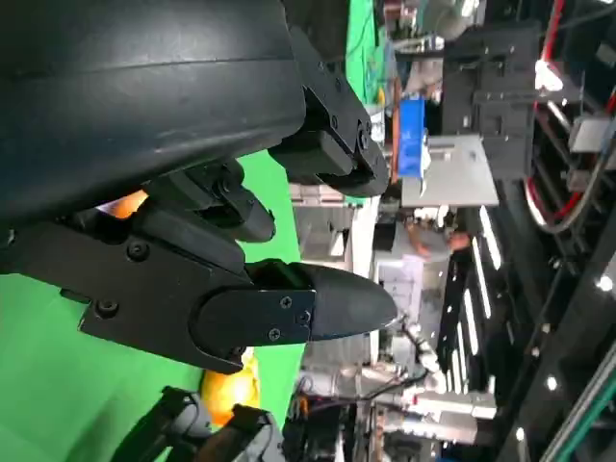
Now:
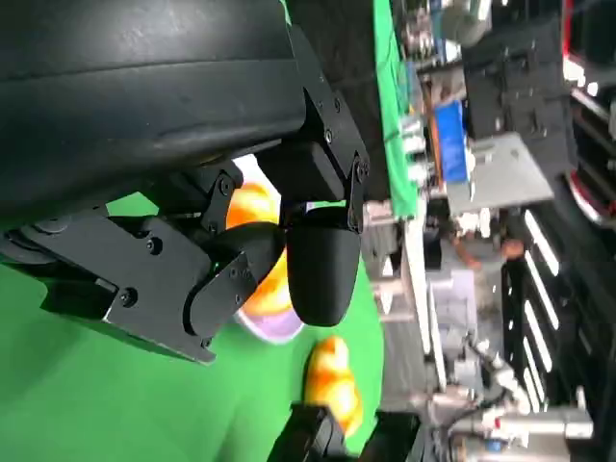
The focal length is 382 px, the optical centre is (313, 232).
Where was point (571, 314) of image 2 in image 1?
[503, 306]
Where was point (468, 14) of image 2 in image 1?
[452, 8]
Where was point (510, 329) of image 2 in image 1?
[448, 312]
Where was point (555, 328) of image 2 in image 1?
[487, 317]
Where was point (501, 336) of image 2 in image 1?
[440, 318]
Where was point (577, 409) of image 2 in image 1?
[486, 394]
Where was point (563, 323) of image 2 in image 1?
[494, 314]
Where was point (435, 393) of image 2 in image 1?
[364, 367]
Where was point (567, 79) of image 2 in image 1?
[536, 89]
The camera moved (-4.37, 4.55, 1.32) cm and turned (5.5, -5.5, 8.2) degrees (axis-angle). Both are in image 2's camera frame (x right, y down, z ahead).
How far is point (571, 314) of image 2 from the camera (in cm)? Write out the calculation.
In image 1: (503, 306)
Lens distortion: small
Without the rotation = (503, 306) rotated by (-5.5, 5.5, -8.2) degrees = (568, 317)
Shift in x = 568 - 571 = -3 px, too small to triangulate
Depth ≈ 497.8 cm
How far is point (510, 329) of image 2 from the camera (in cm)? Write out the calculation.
In image 1: (448, 312)
Lens distortion: small
Without the rotation = (448, 312) rotated by (-5.5, 5.5, -8.2) degrees = (508, 331)
Shift in x = 508 - 510 = -2 px, too small to triangulate
Depth ≈ 540.8 cm
